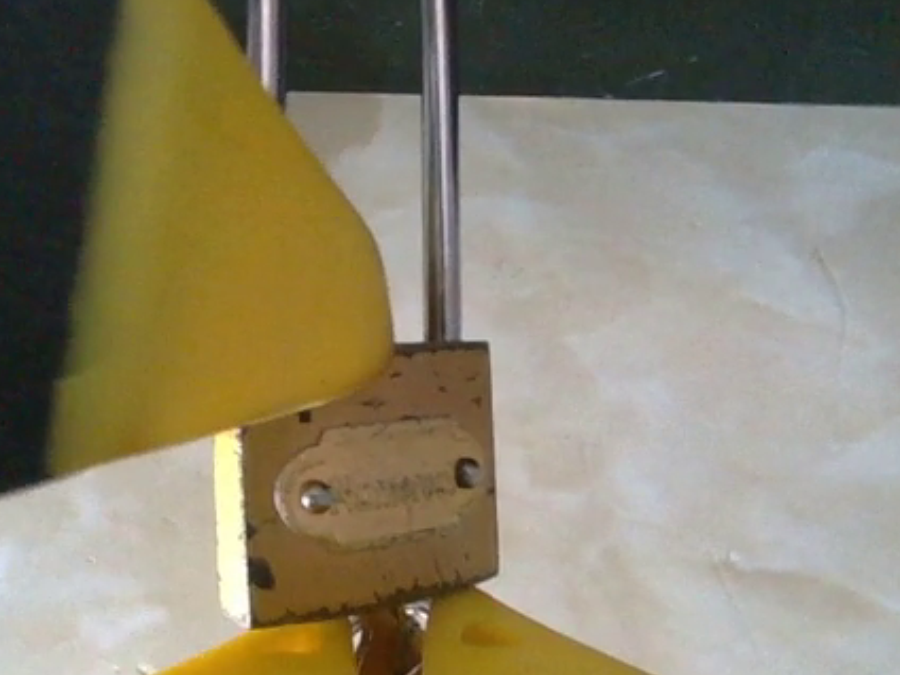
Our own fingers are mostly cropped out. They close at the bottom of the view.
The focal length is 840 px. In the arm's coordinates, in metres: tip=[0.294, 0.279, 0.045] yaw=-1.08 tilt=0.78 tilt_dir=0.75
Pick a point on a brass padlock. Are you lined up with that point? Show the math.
Brass padlock: at (357, 499)
Going straight down, the gripper lands at: (436, 627)
Error right in the image ≈ 0.002 m
Error up in the image ≈ 0.015 m
Image right, in the arm's axes = (cos(yaw), sin(yaw)) = (cos(-1.08), sin(-1.08)) = (0.471, -0.882)
Image up, in the arm's axes = (-sin(yaw), cos(yaw)) = (0.882, 0.471)
Move = error right × image right + error up × image up = 0.002 × (0.471, -0.882) + 0.015 × (0.882, 0.471) = (0.014, 0.005) m
Target = tip + move = (0.294, 0.279) + (0.014, 0.005) = (0.308, 0.284) m
Distance to move = √(0.014² + 0.005²) = 0.015 m
Lined up (within 0.02 m)? 0.015 < 0.02, so yes
